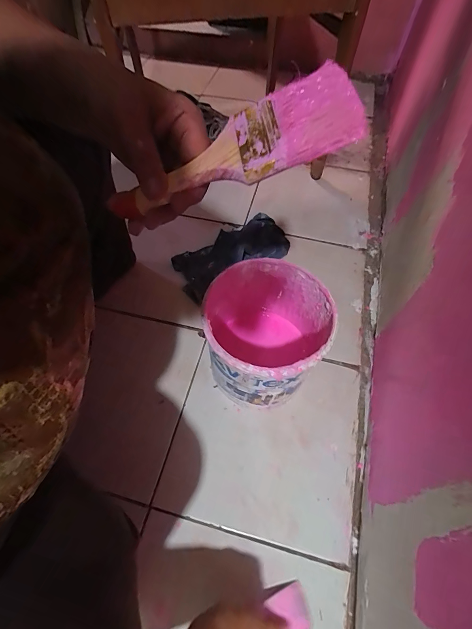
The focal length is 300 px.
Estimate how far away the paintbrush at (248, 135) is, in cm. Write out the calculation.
Opposite edges: (121, 218), (353, 84)
Physical span across the view ≈ 17.7 cm
Span in pixels = √((353 - 121)² + (218 - 84)²) = 268 px
Depth = focal length × physical span / span in pixels = 300 × 17.7 / 268 = 19.8 cm
